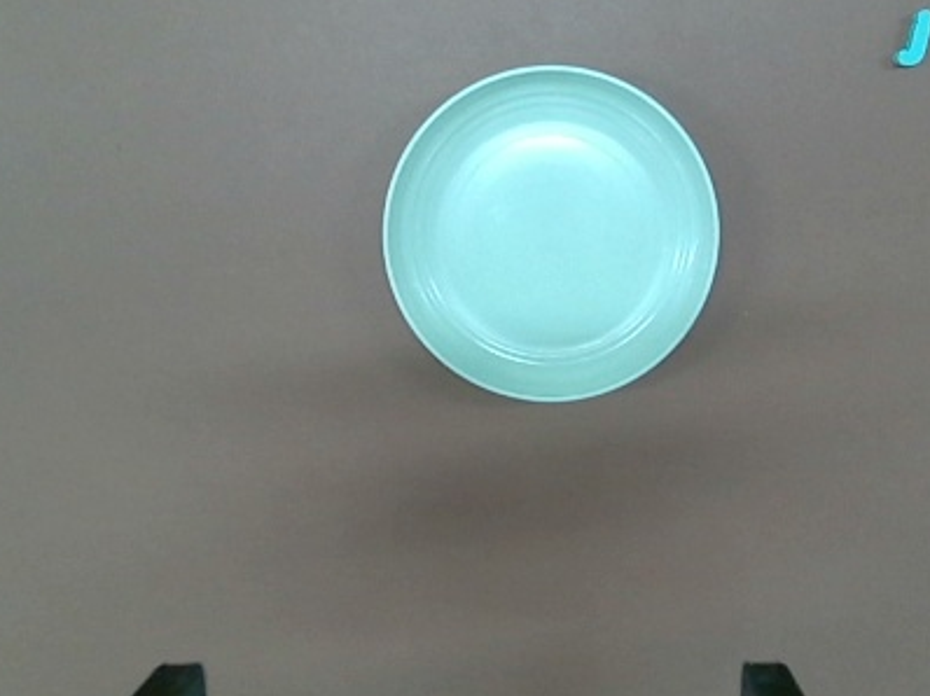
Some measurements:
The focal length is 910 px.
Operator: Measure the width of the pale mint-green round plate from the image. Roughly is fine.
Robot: 196 millimeters.
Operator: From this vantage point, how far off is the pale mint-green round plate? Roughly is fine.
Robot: 546 millimeters.
